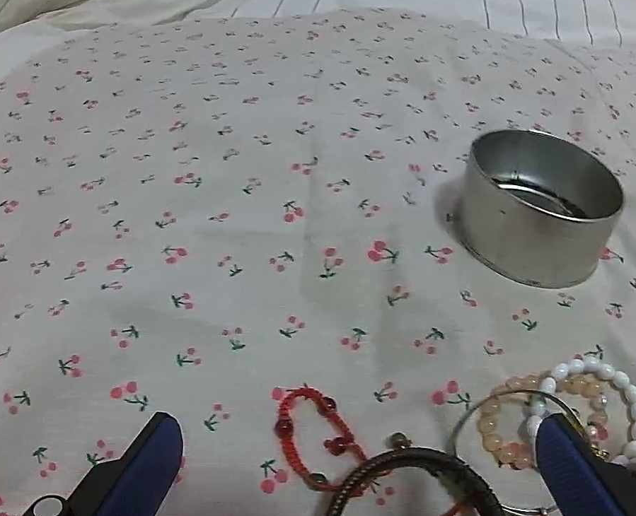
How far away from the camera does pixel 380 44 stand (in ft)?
1.411

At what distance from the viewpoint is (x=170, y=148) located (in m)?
0.308

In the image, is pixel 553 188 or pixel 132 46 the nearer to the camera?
pixel 553 188

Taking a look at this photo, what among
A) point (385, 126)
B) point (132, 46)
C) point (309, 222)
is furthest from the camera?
point (132, 46)

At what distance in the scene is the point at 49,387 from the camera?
0.168 metres

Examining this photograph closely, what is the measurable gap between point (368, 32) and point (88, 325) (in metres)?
0.426

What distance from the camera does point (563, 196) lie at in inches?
10.34

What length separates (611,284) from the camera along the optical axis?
0.217 meters

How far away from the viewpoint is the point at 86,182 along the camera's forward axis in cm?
28.3

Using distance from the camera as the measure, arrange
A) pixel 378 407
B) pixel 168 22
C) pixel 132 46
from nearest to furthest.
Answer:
pixel 378 407 < pixel 132 46 < pixel 168 22

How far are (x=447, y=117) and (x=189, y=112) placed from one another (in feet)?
0.703

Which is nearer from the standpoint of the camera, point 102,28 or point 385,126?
point 385,126

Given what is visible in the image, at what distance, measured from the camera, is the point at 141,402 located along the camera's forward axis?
18.6 cm

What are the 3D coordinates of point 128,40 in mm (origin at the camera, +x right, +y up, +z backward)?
(-232, 265, -446)

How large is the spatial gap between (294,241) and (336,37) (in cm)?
31.4

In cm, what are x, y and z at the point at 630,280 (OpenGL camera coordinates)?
(18.9, -1.0, -21.6)

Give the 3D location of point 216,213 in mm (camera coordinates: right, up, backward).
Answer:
(-62, 28, -263)

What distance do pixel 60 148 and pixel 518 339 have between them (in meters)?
0.347

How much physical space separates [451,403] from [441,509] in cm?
4.9

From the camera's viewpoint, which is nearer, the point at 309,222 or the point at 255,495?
the point at 255,495

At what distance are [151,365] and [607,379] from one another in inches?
8.90

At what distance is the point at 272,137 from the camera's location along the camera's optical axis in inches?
11.99

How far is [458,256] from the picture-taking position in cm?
23.3
